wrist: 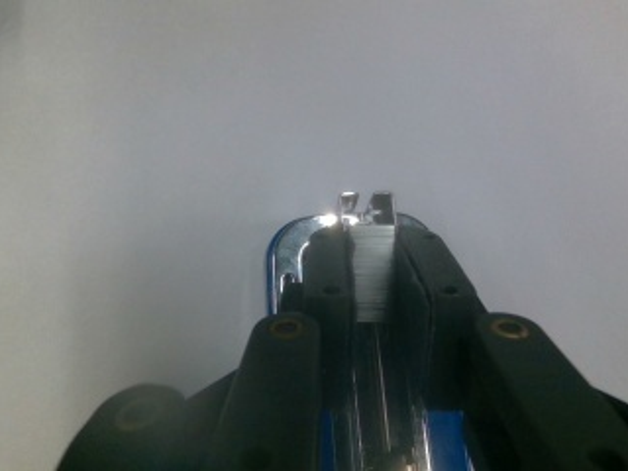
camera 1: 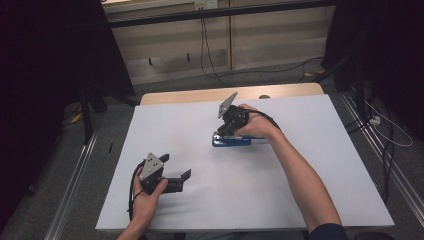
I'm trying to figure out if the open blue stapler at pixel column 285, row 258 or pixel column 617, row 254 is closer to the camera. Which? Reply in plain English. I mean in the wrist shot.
The open blue stapler at pixel column 285, row 258, it seems.
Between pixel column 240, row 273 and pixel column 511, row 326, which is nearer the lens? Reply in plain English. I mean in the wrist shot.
Pretty sure it's pixel column 511, row 326.
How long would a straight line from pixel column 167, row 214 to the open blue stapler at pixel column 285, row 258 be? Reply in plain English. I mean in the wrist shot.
Just about 0.053 meters.
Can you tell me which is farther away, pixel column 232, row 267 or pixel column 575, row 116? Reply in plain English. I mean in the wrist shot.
Pixel column 575, row 116 is further.
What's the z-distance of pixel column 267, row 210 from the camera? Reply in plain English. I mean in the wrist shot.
It's about 0.155 meters away.
